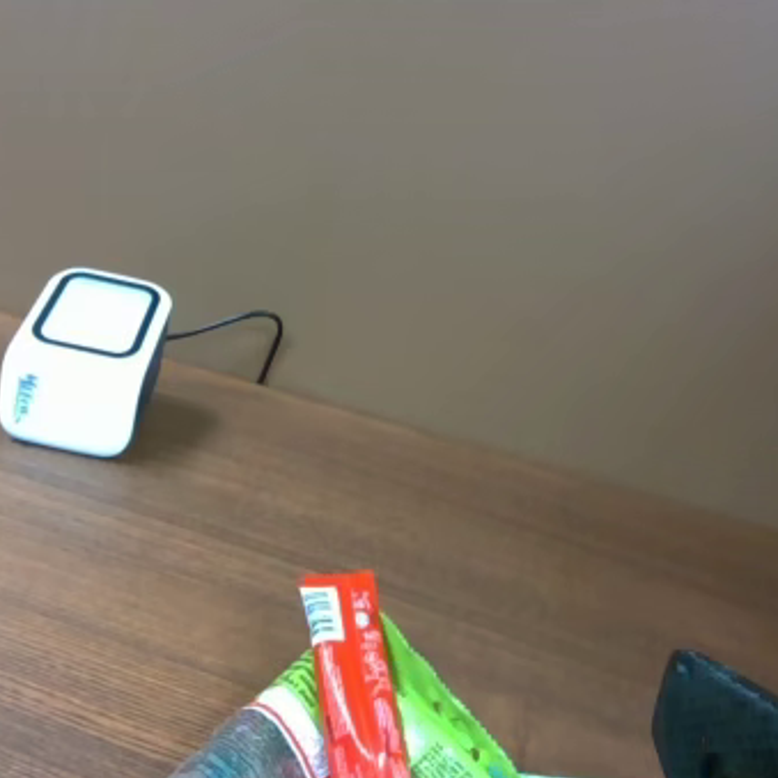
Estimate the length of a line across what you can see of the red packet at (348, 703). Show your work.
Physical size ≈ 2.8 cm
Endpoints: (323, 709), (392, 695)
Apparent size = √((392 - 323)² + (709 - 695)²) = 70 px
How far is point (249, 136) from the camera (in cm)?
56.9
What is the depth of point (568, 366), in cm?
59.2
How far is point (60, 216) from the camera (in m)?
0.631
